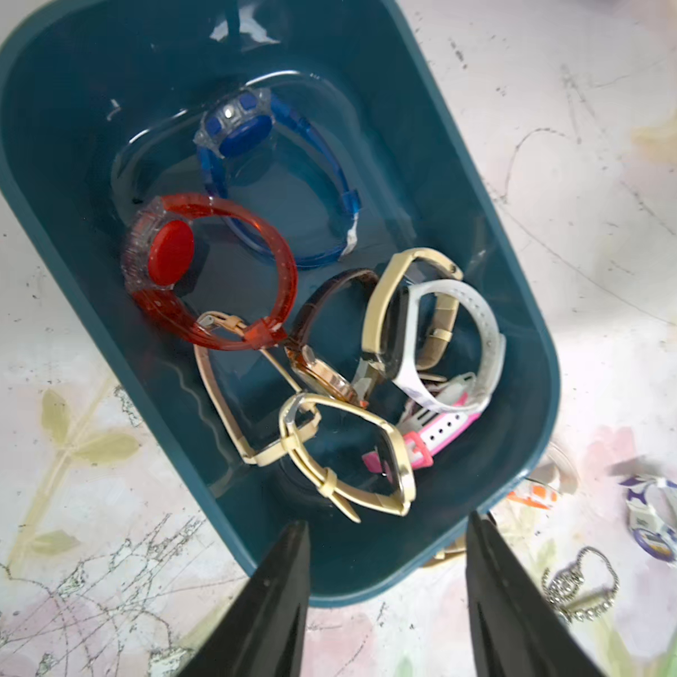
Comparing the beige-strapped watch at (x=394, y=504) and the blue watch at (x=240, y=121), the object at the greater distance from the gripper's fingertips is the blue watch.
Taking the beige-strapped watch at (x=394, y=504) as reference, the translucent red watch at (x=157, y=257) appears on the left side in the photo.
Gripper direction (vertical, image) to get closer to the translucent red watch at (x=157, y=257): up.
